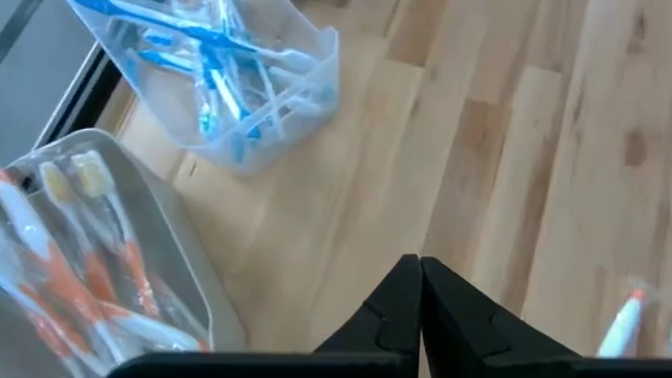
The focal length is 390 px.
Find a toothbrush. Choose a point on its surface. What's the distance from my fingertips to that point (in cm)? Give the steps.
Where the fingertips would meet: at (419, 280), depth ≈ 11.0 cm
Toothbrush: at (56, 181), depth ≈ 25.7 cm
Forward = object depth − fingertip depth = 25.7 − 11.0 = 14.7 cm
Right of the fingertips ≈ -22.8 cm
Down from the fingertips ≈ -4.0 cm
Total distance = √(forward² + right² + down²) = √(14.7² + (-22.8)² + (-4.0)²) = 27.4 cm
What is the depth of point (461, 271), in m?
0.31
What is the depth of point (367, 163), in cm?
33.8
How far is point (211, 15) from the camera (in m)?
0.33
